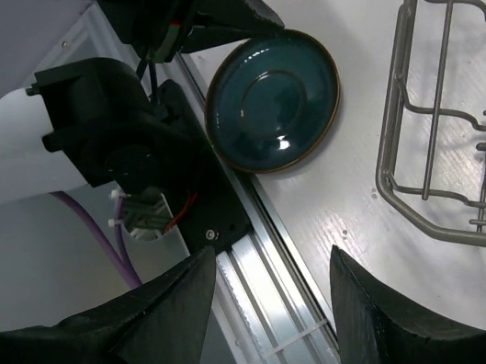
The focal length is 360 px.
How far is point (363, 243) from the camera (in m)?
0.303
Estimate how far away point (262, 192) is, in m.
0.348
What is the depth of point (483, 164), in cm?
27.2
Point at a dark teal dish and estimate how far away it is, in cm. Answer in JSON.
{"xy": [273, 96], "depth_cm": 34.9}
